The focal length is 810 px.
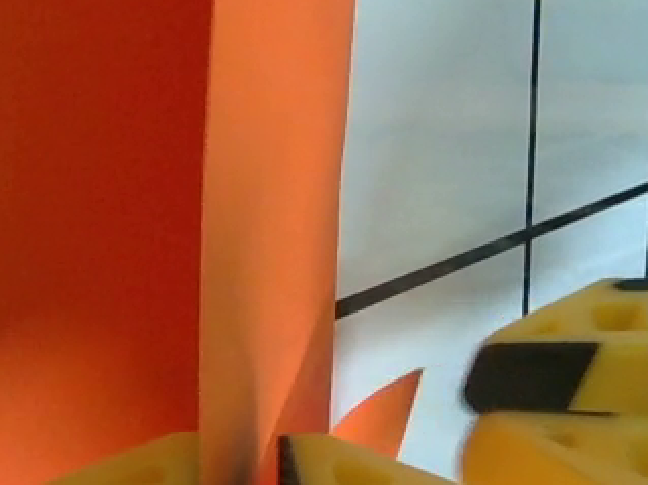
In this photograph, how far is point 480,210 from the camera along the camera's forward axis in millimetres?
209

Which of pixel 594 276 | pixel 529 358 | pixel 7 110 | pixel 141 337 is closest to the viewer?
pixel 7 110

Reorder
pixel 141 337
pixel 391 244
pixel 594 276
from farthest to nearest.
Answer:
pixel 594 276 > pixel 391 244 > pixel 141 337

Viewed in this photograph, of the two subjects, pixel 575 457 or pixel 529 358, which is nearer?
pixel 575 457

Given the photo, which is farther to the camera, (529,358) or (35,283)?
(529,358)

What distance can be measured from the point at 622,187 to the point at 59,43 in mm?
227

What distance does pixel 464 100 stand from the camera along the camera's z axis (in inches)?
7.67

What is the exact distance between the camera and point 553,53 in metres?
0.228

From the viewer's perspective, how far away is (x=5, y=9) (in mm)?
97

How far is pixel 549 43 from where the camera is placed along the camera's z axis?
0.739 feet

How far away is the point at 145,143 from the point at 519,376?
0.287 ft

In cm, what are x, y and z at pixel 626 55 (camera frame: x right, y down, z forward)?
(9.9, -6.2, 27.0)

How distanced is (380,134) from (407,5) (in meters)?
0.028

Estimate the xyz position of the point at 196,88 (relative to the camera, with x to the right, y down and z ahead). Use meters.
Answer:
(-0.019, -0.023, 0.119)

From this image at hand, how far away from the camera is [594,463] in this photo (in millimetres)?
128

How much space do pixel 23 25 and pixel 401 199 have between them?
10.0cm

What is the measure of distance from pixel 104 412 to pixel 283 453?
0.135 feet

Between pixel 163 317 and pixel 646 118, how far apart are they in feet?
0.741

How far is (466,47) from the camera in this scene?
19.2cm

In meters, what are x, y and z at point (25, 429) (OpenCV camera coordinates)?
(-0.041, 0.026, 0.109)

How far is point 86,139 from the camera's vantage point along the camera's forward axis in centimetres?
10.8

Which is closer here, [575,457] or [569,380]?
[575,457]

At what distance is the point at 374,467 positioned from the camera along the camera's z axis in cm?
8.2
